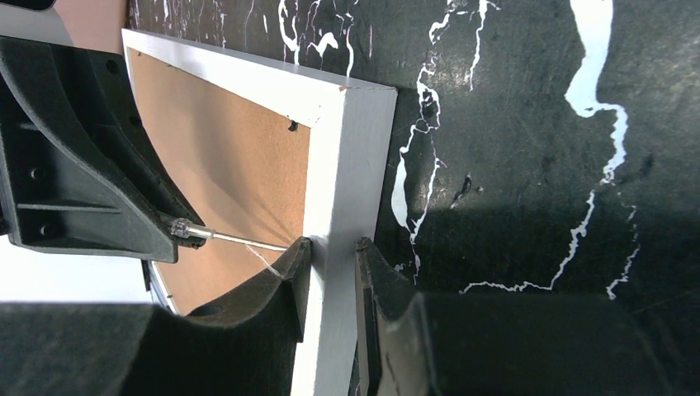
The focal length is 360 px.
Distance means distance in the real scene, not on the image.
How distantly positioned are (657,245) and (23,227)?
250mm

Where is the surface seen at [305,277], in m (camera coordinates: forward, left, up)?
(0.137, 0.017, -0.029)

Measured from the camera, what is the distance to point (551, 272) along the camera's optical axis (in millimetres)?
98

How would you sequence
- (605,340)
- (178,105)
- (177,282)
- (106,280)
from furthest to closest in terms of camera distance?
(106,280), (177,282), (178,105), (605,340)

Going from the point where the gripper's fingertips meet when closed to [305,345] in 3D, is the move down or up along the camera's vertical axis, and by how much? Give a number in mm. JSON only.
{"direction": "down", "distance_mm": 50}

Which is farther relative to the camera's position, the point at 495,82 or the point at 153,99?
the point at 153,99

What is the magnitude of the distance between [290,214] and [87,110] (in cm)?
12.9

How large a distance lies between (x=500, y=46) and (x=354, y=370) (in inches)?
6.31

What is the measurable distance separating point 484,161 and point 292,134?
85 mm

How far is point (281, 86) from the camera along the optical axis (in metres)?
0.148

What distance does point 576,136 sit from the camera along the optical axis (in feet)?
0.288

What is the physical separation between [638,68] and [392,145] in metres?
0.078

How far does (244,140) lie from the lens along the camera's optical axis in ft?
0.659

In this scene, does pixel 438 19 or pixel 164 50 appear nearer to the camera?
pixel 438 19

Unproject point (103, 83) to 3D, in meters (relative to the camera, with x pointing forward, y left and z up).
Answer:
(0.192, 0.134, 0.064)

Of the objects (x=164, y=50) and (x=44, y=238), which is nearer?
(x=44, y=238)

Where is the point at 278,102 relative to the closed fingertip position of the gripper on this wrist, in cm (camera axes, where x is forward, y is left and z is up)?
(0.3, 2.3, 6.0)

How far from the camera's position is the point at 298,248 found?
0.126 metres

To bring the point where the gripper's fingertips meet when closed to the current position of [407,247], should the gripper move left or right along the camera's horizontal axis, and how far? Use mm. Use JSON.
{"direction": "right", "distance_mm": 30}

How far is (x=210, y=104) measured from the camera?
233mm

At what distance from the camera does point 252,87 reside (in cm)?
16.8

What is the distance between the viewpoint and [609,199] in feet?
0.277

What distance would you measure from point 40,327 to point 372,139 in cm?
11.3

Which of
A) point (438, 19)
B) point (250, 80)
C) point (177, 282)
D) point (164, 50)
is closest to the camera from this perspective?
point (438, 19)

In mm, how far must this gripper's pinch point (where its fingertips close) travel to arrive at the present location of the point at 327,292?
21

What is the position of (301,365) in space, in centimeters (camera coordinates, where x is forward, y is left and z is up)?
(17.3, 2.4, -8.0)

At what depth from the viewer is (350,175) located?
5.26 inches
